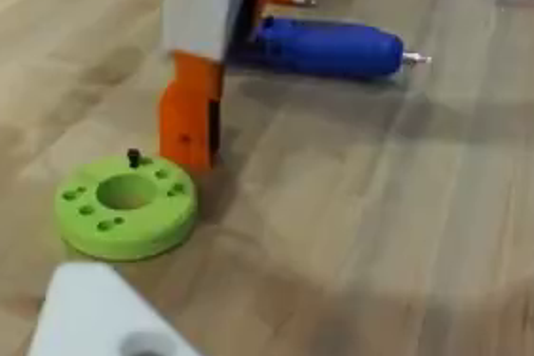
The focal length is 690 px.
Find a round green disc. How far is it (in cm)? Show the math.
Pixel: (126, 206)
Endpoints: (56, 207), (194, 207)
Size in the image = 194 - 56 = 138 px
Actual size ~ 8.4 cm
Depth = focal length * actual size / size in the image = 690 * 8.4 / 138 = 42.0 cm
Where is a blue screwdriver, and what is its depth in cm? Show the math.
Pixel: (316, 48)
Endpoints: (334, 77), (339, 24)
Size in the image = sqrt((339 - 334)**2 + (77 - 24)**2) = 53 px
Actual size ~ 4.4 cm
Depth = focal length * actual size / size in the image = 690 * 4.4 / 53 = 57.3 cm
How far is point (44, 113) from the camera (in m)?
0.546
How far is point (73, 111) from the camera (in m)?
0.550
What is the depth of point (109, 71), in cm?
60.4
